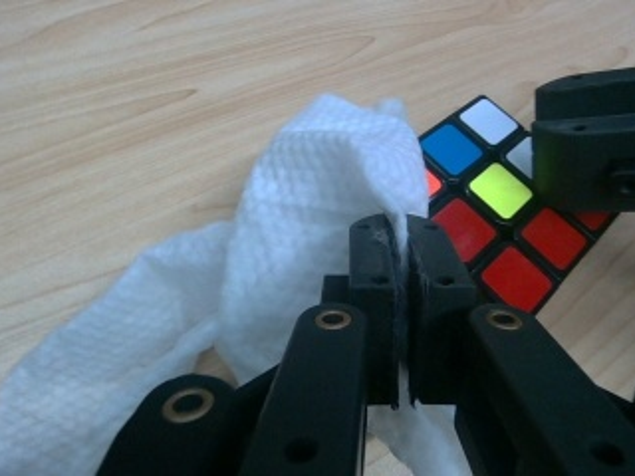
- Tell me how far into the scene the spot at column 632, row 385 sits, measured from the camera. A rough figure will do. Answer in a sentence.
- From the lens, the spot at column 632, row 385 is about 6 inches away.
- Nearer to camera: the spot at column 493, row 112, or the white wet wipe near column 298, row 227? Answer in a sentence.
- In the depth comparison of the spot at column 493, row 112 and the white wet wipe near column 298, row 227, the closer one is the white wet wipe near column 298, row 227.
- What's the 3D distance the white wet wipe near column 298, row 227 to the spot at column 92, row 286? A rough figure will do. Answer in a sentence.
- In the real scene, the white wet wipe near column 298, row 227 and the spot at column 92, row 286 are separated by 4 inches, point to point.
